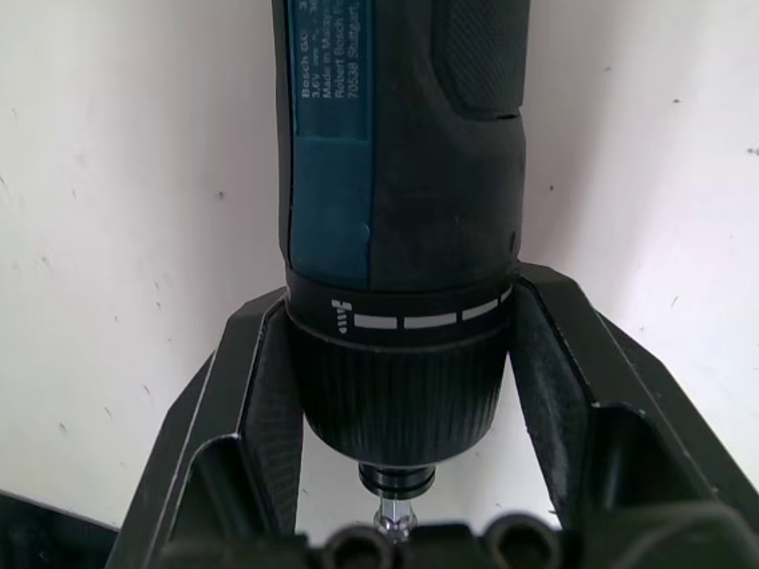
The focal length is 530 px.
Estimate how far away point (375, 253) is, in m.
0.072
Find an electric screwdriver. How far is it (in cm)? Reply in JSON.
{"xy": [400, 20], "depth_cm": 6.3}
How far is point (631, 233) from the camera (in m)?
0.101
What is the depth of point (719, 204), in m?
0.096
